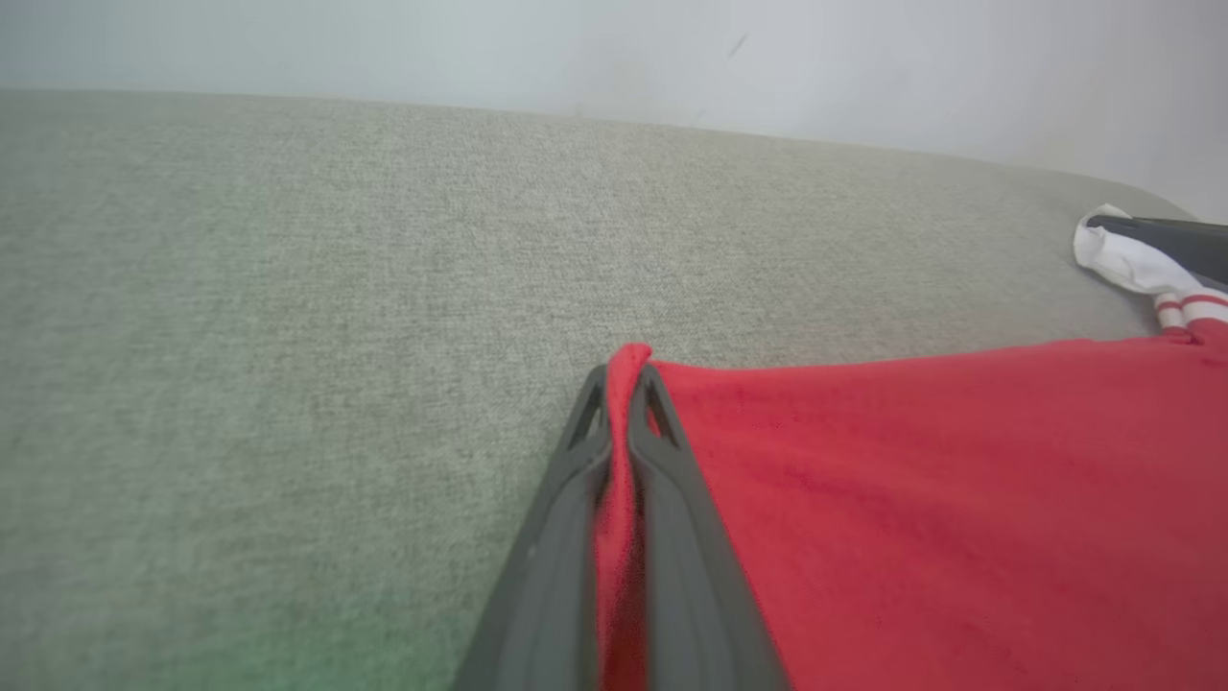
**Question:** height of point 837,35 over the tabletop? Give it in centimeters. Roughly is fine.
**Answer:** 2 cm

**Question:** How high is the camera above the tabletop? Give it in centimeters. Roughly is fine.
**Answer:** 9 cm

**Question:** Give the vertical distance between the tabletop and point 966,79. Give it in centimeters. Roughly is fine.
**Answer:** 2 cm

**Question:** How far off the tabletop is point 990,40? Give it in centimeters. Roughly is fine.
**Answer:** 5 cm

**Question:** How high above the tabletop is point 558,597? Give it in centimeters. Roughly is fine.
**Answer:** 2 cm

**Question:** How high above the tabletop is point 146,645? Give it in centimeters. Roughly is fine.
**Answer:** 0 cm

